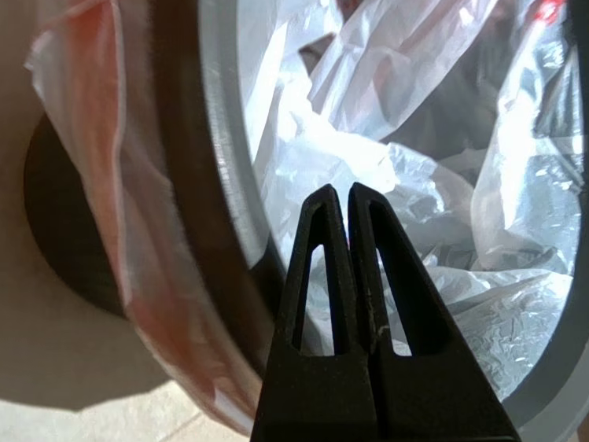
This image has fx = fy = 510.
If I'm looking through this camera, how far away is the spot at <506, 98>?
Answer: I'd estimate 24.7 cm.
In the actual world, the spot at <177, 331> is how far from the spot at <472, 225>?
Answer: Looks like 17.7 cm.
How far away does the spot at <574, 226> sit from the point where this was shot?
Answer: 24.9 cm.
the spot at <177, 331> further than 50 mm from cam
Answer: Yes.
